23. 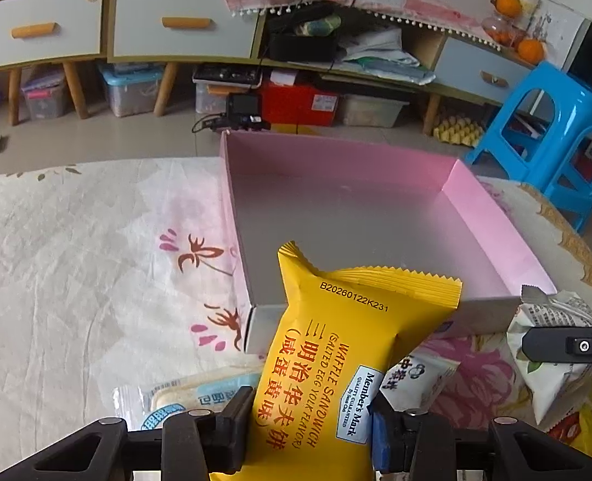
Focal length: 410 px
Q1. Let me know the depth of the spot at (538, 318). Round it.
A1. 17 cm

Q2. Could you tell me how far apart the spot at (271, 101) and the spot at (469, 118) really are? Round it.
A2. 80 cm

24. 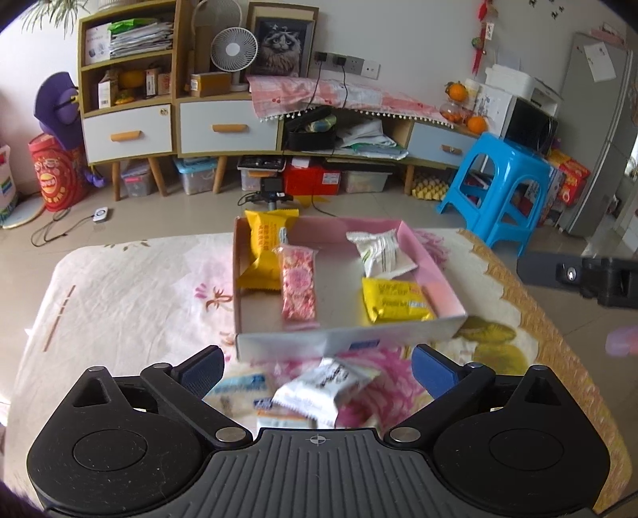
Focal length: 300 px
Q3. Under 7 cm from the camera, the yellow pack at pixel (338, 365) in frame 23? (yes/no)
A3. No

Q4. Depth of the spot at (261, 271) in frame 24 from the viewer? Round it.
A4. 33 cm

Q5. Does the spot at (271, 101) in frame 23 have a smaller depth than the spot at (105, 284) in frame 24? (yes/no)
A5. No

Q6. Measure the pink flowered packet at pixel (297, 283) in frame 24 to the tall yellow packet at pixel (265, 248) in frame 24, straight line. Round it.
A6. 6 cm

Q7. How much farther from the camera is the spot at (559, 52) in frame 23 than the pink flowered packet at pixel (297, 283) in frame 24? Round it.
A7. 82 cm

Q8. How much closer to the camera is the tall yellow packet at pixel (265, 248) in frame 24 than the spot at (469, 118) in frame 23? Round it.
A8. 110 cm

